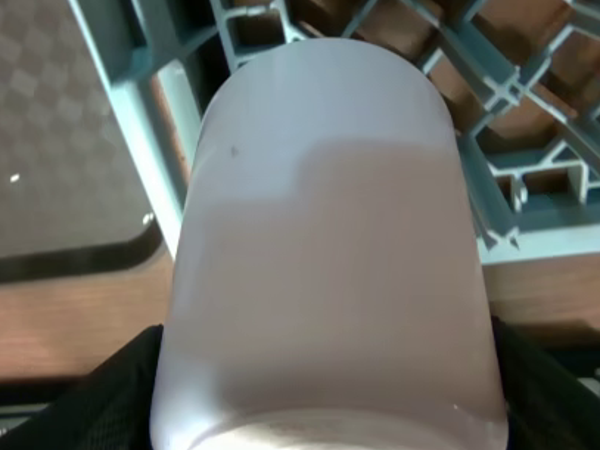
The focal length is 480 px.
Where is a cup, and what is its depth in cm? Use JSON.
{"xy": [325, 251], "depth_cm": 7.5}
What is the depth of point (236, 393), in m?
0.066
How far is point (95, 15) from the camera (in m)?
0.133
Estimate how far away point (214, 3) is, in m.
0.203
